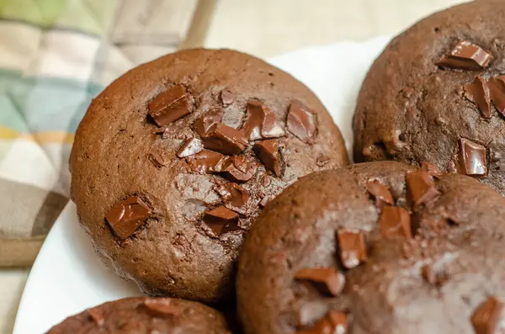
The chocolate chunk cookie near x=194, y=165 measures seven centimetres across.
The distance separating the chocolate chunk cookie near x=194, y=165 and the chocolate chunk near x=466, y=57 is roughly eight centimetres.
